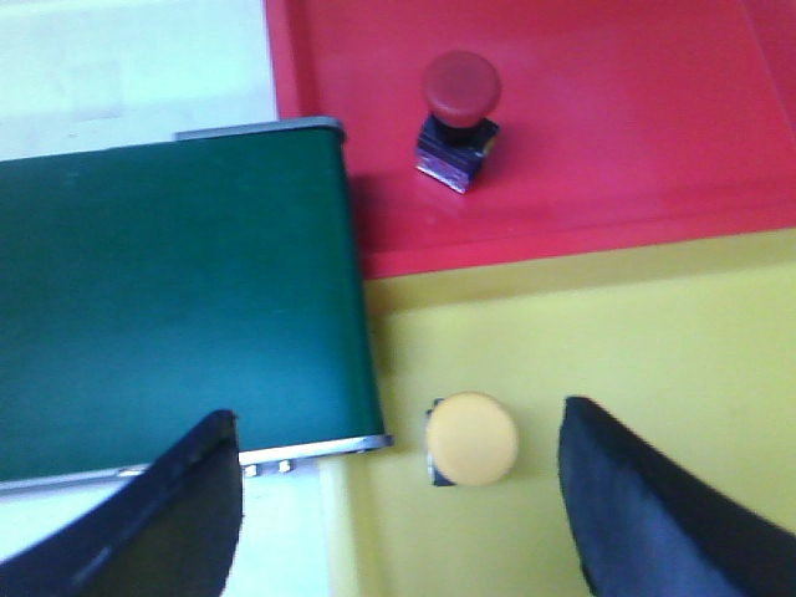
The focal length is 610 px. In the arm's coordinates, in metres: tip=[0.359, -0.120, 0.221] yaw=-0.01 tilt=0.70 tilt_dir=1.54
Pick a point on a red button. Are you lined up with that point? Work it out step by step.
Red button: at (460, 81)
Going straight down, the gripper lands at: (403, 486)
Gap right in the picture ≈ 0.031 m
Gap up in the picture ≈ 0.182 m
Picture right, in the arm's axes = (cos(yaw), sin(yaw)) = (cos(-0.01), sin(-0.01)) = (1.000, -0.010)
Picture up, in the arm's axes = (-sin(yaw), cos(yaw)) = (0.010, 1.000)
Move = gap right × picture right + gap up × picture up = 0.031 × (1.000, -0.010) + 0.182 × (0.010, 1.000) = (0.033, 0.182) m
Target = tip + move = (0.359, -0.120) + (0.033, 0.182) = (0.392, 0.062) m
Length of the move = √(0.033² + 0.182²) = 0.185 m
Lined up (within 0.02 m)? 0.185 ≥ 0.02, so no
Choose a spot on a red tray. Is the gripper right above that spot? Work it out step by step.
Red tray: at (644, 115)
Going straight down, the gripper lands at: (403, 486)
Gap right in the picture ≈ 0.155 m
Gap up in the picture ≈ 0.217 m
Picture right, in the arm's axes = (cos(yaw), sin(yaw)) = (cos(-0.01), sin(-0.01)) = (1.000, -0.010)
Picture up, in the arm's axes = (-sin(yaw), cos(yaw)) = (0.010, 1.000)
Move = gap right × picture right + gap up × picture up = 0.155 × (1.000, -0.010) + 0.217 × (0.010, 1.000) = (0.157, 0.215) m
Target = tip + move = (0.359, -0.120) + (0.157, 0.215) = (0.516, 0.095) m
Length of the move = √(0.157² + 0.215²) = 0.266 m
Lined up (within 0.02 m)? 0.266 ≥ 0.02, so no
